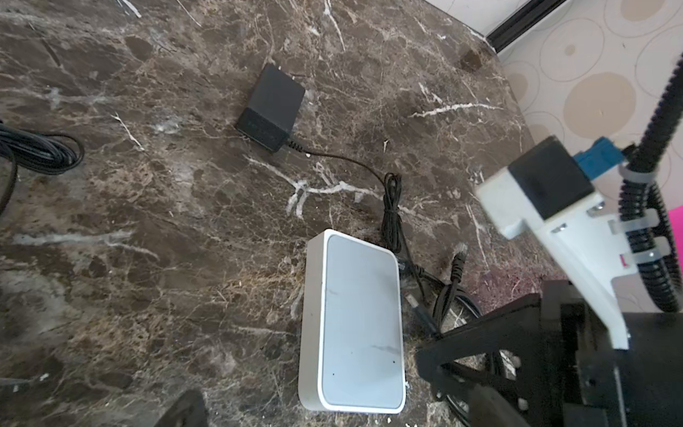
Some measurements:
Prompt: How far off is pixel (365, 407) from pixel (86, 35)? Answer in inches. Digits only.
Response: 10.5

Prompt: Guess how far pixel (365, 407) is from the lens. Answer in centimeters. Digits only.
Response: 21.9

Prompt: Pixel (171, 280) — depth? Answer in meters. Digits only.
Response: 0.198

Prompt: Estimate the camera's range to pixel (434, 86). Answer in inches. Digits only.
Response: 18.7

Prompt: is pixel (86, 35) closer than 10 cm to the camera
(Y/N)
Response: N.

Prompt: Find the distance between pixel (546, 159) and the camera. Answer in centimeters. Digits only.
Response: 17.3

